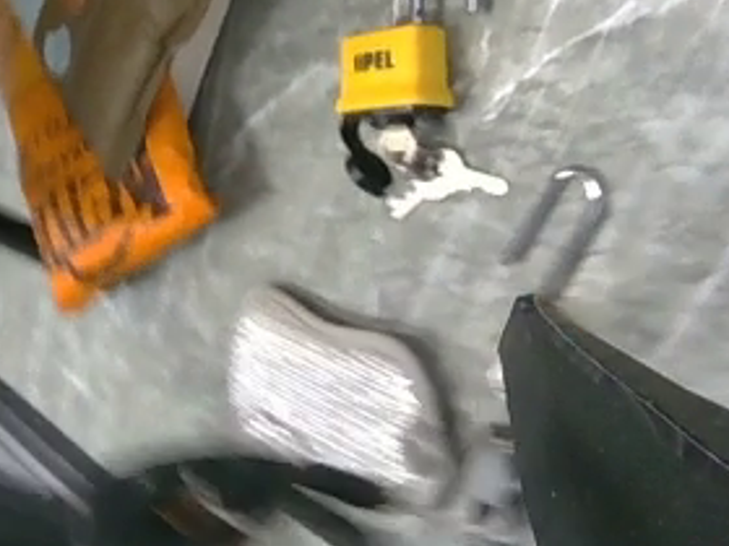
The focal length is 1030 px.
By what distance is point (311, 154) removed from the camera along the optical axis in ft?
1.666

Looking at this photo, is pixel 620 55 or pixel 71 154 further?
pixel 71 154

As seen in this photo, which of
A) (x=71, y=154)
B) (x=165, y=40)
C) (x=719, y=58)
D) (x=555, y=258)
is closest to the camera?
(x=719, y=58)

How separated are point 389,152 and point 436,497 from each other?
0.154 metres

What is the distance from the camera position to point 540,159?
0.406 metres

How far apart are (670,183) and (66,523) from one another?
23.0 centimetres

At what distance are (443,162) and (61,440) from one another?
472 millimetres

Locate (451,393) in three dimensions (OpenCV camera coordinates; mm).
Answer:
(37, 52, 458)

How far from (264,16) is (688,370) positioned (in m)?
0.275

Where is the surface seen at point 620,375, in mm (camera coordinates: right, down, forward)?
(27, 11, 114)

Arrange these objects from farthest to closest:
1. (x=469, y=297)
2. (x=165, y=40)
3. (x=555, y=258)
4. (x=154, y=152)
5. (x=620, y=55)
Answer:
(x=154, y=152) → (x=165, y=40) → (x=469, y=297) → (x=555, y=258) → (x=620, y=55)

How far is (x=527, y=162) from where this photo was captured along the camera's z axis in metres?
0.410

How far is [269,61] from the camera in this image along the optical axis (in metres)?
0.523

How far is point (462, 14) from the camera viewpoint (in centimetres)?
42.3

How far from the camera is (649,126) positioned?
36.8 cm

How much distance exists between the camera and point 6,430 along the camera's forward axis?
862 mm

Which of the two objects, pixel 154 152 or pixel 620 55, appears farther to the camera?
pixel 154 152

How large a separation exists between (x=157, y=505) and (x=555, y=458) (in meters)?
0.117

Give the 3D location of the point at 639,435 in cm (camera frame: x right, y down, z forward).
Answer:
(2.6, 1.5, 10.2)

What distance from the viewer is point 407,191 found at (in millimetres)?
461

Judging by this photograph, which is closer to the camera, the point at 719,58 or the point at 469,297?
the point at 719,58

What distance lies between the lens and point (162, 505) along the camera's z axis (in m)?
0.221

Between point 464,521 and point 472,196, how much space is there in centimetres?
14.4
